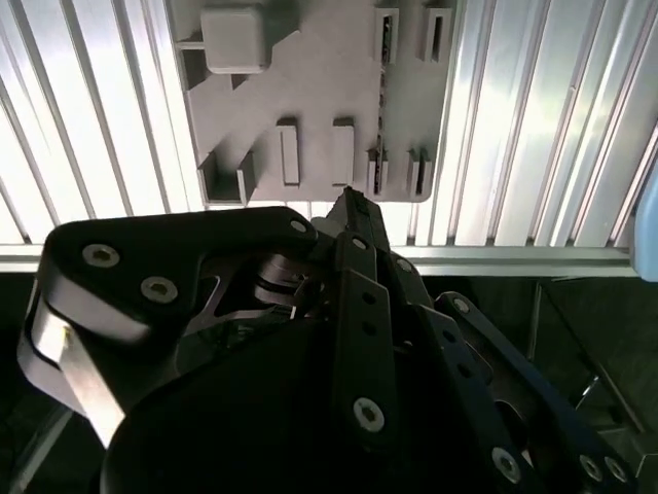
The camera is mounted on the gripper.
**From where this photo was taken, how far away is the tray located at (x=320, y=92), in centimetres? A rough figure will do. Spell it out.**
thirty-three centimetres

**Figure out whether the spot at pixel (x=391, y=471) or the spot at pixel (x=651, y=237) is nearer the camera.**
the spot at pixel (x=391, y=471)

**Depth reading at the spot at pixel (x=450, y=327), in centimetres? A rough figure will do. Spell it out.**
ten centimetres

